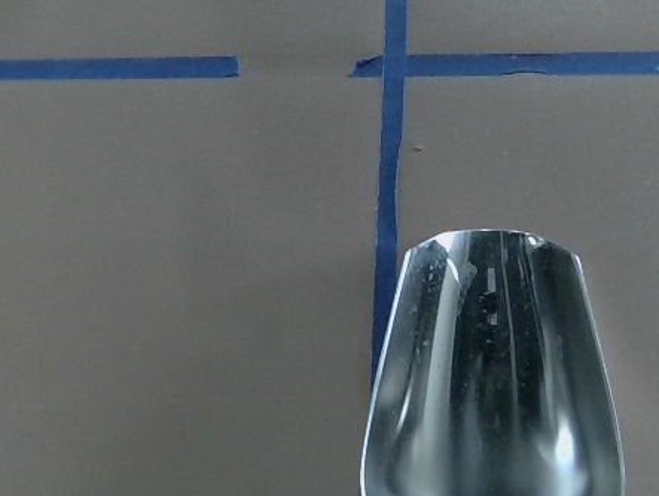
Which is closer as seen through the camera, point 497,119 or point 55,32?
point 497,119

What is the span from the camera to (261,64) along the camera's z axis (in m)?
0.33

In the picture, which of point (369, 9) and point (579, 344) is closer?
point (579, 344)

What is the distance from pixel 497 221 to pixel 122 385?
0.19 metres

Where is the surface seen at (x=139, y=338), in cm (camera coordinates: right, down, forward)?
(-8.9, 4.3, 32.7)

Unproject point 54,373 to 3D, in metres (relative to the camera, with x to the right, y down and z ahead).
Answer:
(-0.130, 0.059, 0.334)

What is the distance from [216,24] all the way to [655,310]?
23.6cm

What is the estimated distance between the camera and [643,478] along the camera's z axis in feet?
0.92

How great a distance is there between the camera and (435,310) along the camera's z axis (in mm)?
279

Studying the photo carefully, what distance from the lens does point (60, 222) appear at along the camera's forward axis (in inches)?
13.32

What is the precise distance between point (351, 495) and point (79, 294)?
6.23 inches

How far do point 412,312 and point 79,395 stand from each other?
0.17 meters

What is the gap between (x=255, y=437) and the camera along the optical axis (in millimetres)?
314

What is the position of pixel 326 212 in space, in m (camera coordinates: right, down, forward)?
(-0.001, -0.016, 0.315)

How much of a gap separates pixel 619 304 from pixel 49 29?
0.29 m

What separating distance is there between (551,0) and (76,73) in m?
0.22

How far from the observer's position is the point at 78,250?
336 mm

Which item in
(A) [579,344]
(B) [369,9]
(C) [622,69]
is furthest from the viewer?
(B) [369,9]

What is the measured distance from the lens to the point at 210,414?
31.9 centimetres

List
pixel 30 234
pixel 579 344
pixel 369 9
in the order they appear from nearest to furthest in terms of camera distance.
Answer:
pixel 579 344
pixel 369 9
pixel 30 234

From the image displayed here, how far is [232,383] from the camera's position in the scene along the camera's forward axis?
318mm

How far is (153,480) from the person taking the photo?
0.32 metres

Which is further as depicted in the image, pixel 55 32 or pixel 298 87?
pixel 55 32
